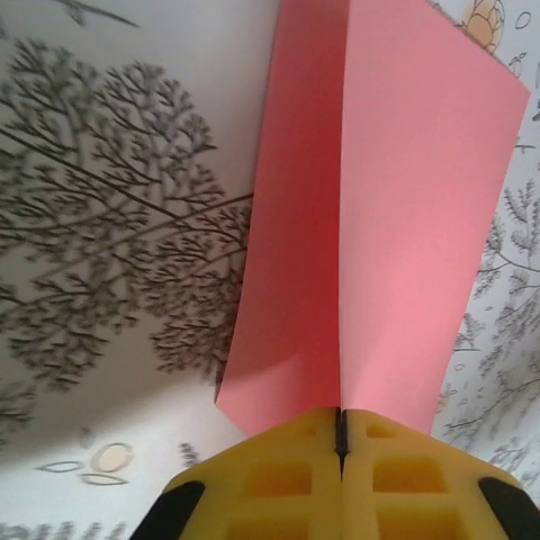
1. how much left or right till im lined up with the paper seen at column 396, row 203
Give it in cm. Format: JSON Count right as positive.
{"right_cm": 1.4}
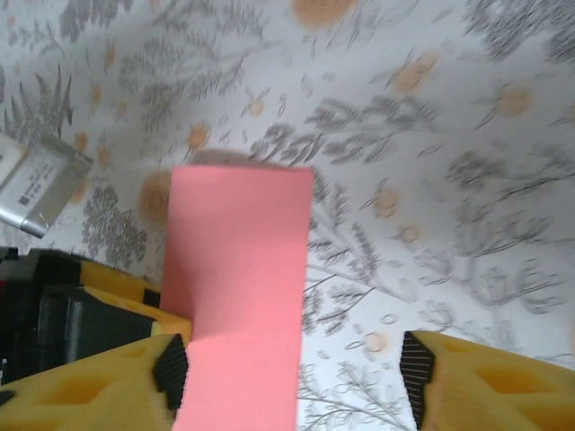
2. how much left or right till im lined up with the paper seen at column 238, row 269
Give it in cm. Format: JSON Count right as positive.
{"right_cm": -3.0}
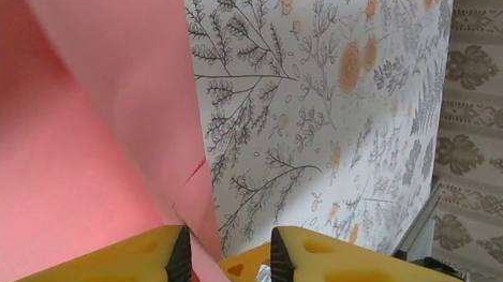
3. how much left or right till im lined up with the paper seen at column 39, row 103
Give it in cm. Format: JSON Count right as positive.
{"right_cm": -5.6}
